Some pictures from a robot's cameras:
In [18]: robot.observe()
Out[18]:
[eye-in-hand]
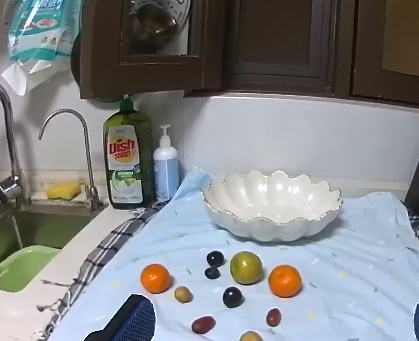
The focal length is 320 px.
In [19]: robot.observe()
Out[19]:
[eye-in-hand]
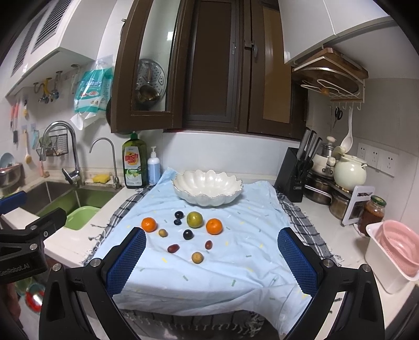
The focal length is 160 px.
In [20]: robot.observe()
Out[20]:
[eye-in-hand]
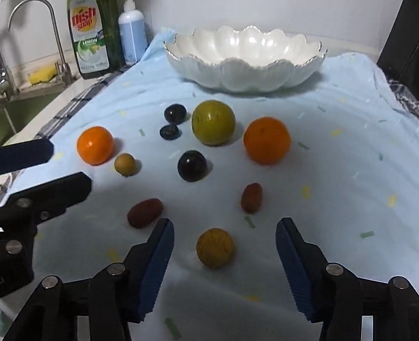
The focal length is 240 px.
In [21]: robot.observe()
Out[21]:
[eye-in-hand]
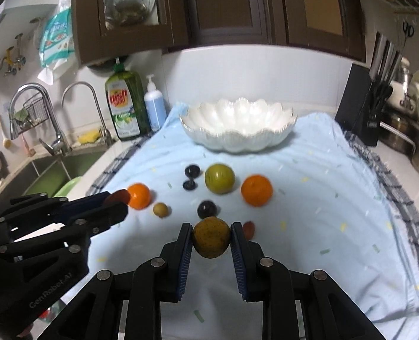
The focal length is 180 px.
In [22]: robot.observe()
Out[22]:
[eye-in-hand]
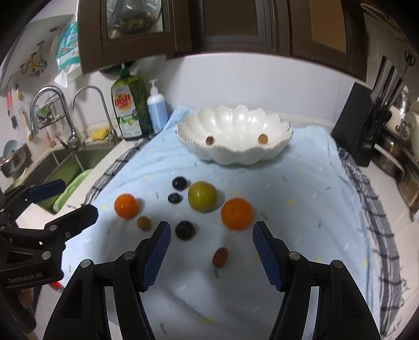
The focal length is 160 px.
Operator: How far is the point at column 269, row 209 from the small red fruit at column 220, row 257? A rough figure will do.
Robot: Roughly 11 cm in a straight line.
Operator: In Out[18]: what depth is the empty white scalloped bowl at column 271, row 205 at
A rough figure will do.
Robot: Somewhere near 71 cm.
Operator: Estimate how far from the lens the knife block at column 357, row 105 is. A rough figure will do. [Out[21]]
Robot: About 36 cm.
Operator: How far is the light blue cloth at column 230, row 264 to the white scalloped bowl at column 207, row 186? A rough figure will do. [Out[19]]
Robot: Best guess: 45 cm.
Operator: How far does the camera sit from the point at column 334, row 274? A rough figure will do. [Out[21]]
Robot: Maybe 14 cm.
